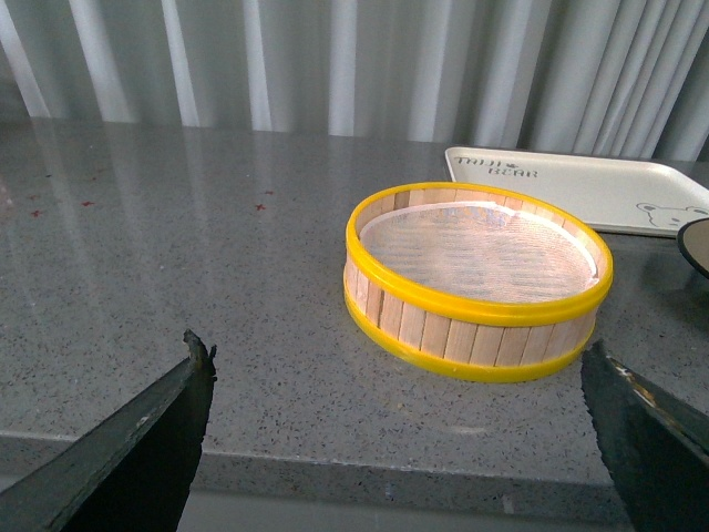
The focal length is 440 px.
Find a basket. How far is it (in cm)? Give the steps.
Location: (493, 327)
Edge pixels: (347, 257), (597, 307)
Span in pixels = sqrt((597 - 347)^2 + (307 - 257)^2) = 255 px
Real span ≈ 18.3 cm
Distance from the camera = focal length * real span / span in pixels = 440 * 18.3 / 255 = 31.6 cm
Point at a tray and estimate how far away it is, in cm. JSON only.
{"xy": [618, 196], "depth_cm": 64.6}
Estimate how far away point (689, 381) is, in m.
0.33
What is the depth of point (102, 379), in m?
0.30
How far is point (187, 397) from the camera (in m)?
0.08
